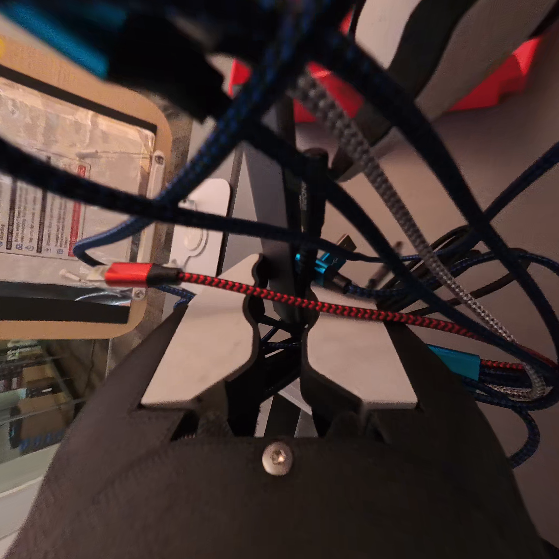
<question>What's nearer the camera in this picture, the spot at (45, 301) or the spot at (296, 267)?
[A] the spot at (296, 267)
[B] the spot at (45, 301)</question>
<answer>A</answer>
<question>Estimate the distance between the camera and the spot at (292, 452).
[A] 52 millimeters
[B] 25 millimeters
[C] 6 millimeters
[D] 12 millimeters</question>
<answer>A</answer>
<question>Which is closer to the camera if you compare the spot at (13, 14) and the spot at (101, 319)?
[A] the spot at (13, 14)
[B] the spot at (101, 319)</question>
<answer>A</answer>
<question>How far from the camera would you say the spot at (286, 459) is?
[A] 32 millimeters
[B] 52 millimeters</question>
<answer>B</answer>
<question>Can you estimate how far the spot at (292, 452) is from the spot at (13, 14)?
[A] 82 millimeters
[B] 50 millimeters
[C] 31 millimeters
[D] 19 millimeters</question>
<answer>A</answer>
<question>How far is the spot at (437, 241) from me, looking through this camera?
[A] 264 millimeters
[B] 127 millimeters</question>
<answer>A</answer>
